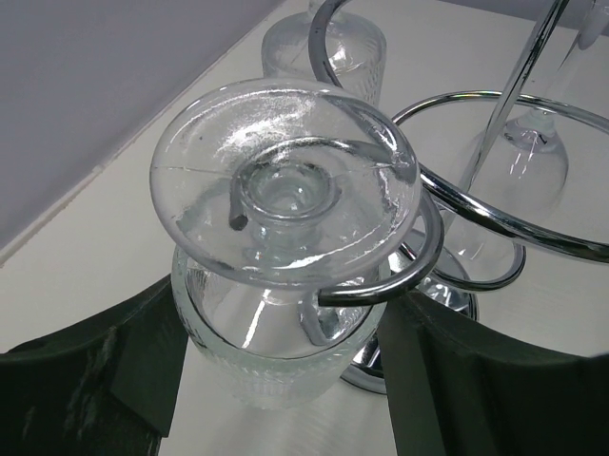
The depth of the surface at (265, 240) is 3 in.
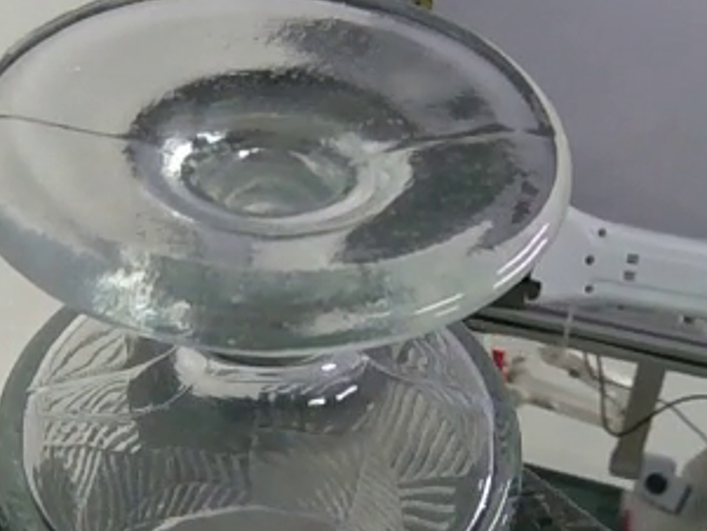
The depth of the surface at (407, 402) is 4 in.
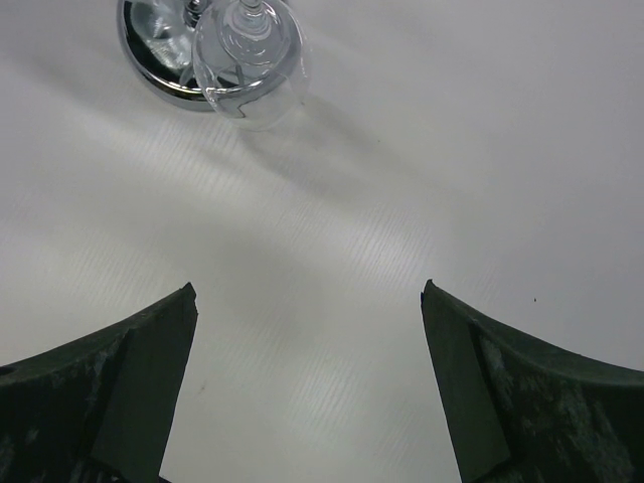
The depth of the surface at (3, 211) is 13 in.
